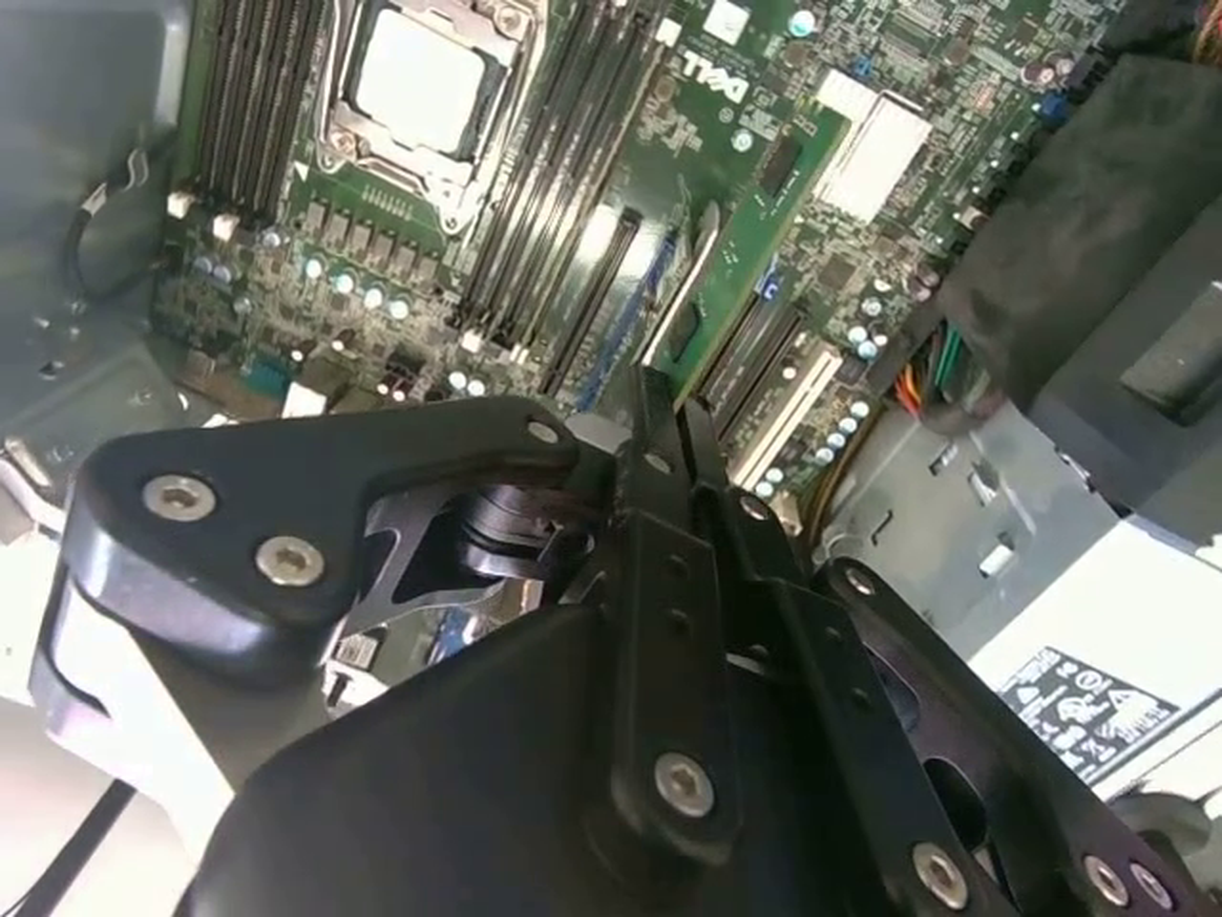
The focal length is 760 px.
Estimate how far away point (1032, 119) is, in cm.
27.9
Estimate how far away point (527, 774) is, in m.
0.068
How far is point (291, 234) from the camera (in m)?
0.332
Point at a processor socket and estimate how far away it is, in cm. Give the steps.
Location: (426, 81)
Endpoints: (323, 88), (513, 122)
Span in the image = √((513 - 323)² + (122 - 88)²) = 193 px
Physical span ≈ 7.6 cm
Depth = focal length · physical span / span in the image = 760 · 7.6 / 193 = 29.9 cm
